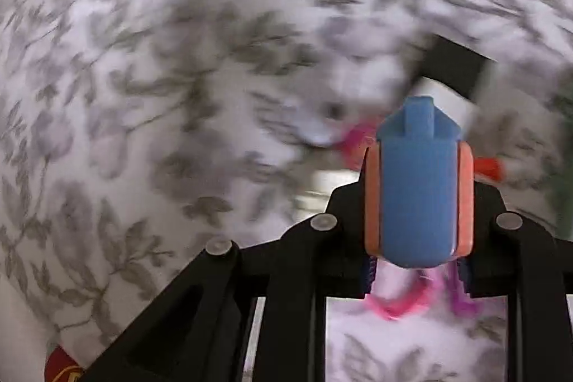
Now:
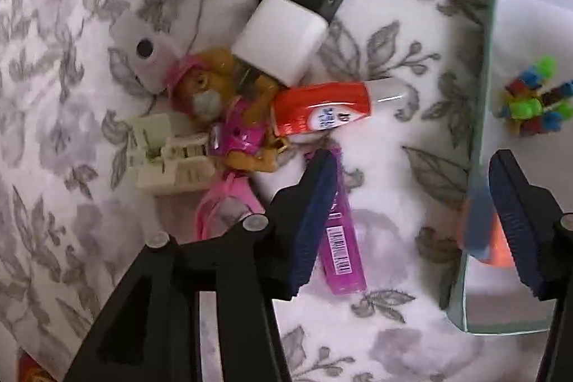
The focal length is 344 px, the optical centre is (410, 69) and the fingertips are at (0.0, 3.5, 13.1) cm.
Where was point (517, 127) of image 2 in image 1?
out of view
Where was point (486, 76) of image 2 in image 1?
out of view
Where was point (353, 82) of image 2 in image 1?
[488, 158]
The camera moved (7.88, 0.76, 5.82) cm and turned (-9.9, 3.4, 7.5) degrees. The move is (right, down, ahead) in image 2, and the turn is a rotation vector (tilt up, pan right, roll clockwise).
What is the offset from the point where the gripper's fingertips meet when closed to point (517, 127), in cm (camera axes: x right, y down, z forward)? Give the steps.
Same point in image 1: out of view, so can't triangulate
Depth by eye ≈ 20.1 cm
Right of the camera ≈ 6.5 cm
Down from the camera ≈ 3.6 cm
From the fingertips = (right, down, depth) - fingertips = (6.5, 3.6, 20.1) - (0.0, 3.5, 13.1) = (6.5, 0.1, 7.0) cm
Between the fingers? no
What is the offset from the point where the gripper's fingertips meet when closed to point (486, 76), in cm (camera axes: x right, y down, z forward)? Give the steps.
Same point in image 1: out of view, so can't triangulate
Depth by eye ≈ 18.8 cm
Right of the camera = (x - centre x) * depth / focal length = (486 - 410) * 18.8 / 344 = 4.2 cm
Down from the camera = (y - centre y) * depth / focal length = (76 - 69) * 18.8 / 344 = 0.4 cm
From the fingertips = (right, down, depth) - fingertips = (4.2, 0.4, 18.8) - (0.0, 3.5, 13.1) = (4.2, -3.1, 5.7) cm
Between the fingers? no
